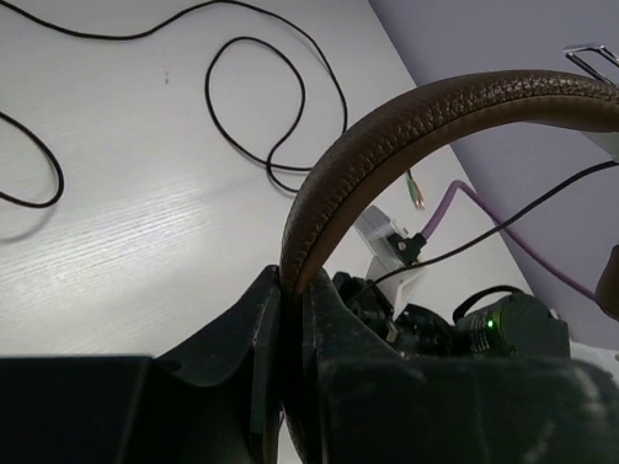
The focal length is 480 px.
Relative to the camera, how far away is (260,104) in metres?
0.631

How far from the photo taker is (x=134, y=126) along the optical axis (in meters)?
0.523

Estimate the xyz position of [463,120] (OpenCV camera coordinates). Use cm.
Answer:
(3.6, -2.6, 11.2)

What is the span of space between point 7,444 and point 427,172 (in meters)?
0.777

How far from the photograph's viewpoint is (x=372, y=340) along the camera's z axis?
8.7 centimetres

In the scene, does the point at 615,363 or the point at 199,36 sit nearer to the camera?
the point at 615,363

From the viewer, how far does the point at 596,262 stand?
0.744 metres

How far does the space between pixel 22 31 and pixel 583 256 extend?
2.670 feet

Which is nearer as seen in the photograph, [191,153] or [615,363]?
[615,363]

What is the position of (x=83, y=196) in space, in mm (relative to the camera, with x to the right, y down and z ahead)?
(-221, -35, 468)

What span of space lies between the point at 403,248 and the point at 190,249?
0.823 ft

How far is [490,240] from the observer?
80.0cm

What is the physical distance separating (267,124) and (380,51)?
1.034 ft

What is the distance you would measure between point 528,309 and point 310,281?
27.3 cm

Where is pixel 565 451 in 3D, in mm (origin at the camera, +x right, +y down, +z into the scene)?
(16, 14, 30)

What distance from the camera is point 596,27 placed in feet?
2.094

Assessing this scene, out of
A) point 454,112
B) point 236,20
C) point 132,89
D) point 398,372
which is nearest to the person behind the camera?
point 398,372

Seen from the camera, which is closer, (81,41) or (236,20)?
(81,41)

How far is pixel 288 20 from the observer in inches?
28.31

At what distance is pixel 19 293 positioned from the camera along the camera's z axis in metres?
0.411

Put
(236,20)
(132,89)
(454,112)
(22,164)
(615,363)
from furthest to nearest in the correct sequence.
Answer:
1. (236,20)
2. (132,89)
3. (22,164)
4. (615,363)
5. (454,112)

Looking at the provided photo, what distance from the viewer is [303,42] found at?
71.8cm

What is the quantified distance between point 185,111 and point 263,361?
0.529 metres
